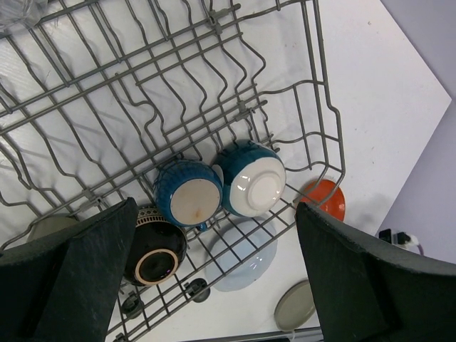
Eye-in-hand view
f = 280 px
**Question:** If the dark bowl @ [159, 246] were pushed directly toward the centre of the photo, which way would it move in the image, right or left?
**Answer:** right

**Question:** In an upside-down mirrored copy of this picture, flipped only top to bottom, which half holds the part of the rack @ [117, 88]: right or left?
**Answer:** left

